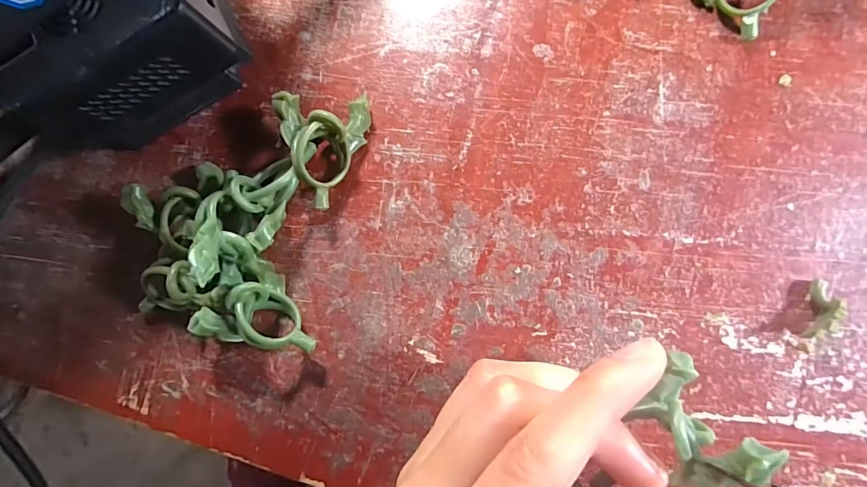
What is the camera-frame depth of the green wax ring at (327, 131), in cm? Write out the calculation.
Edge pixels: (276, 92), (326, 209)
Physical size across the line of sight ≈ 5.1 cm
Size in pixels = √((326 - 276)² + (209 - 92)²) = 127 px
Focal length ≈ 440 px
Depth = focal length · physical size / size in pixels = 440 · 5.1 / 127 = 17.7 cm
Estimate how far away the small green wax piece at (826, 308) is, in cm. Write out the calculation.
Edge pixels: (820, 278), (812, 337)
Physical size across the line of sight ≈ 2.0 cm
Size in pixels = √((820 - 812)² + (337 - 278)²) = 60 px
Depth = focal length · physical size / size in pixels = 440 · 2.0 / 60 = 14.7 cm
